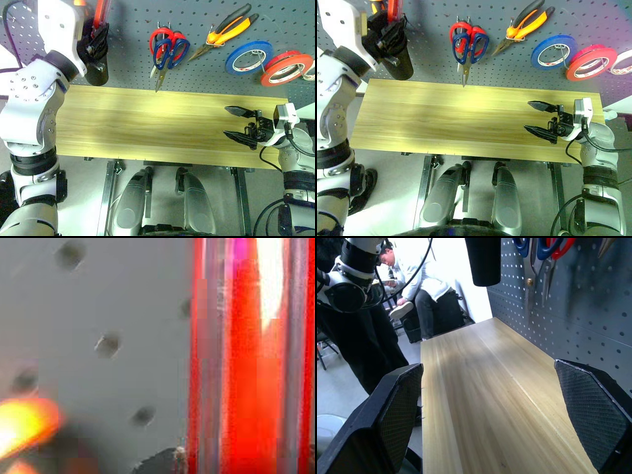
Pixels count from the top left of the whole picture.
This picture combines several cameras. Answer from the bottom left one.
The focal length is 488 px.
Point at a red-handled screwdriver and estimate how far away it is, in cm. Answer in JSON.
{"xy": [251, 368], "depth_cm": 7.9}
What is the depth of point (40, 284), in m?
0.12
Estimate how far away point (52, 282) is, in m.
0.12
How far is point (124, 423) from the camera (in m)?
0.14
